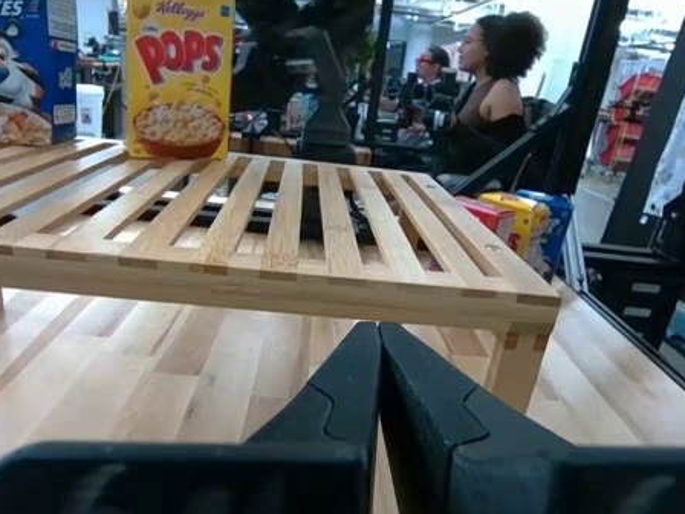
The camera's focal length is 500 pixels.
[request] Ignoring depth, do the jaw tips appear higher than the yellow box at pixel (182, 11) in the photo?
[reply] No.
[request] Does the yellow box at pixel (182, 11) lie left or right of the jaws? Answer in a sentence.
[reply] The side of the gripper that the yellow box at pixel (182, 11) is on is the left.
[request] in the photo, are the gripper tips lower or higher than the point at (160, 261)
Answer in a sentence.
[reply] The gripper tips are lower in the photo.
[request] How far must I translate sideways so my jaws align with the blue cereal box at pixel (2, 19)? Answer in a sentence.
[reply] Centering the tool tip on the blue cereal box at pixel (2, 19) calls for a sideways translation of 23.2 cm to the left.
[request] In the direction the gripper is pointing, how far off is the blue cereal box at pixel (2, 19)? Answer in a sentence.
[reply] The gripper's remaining advance to be level with the blue cereal box at pixel (2, 19) is 26.0 cm.
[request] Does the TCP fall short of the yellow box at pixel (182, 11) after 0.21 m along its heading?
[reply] yes
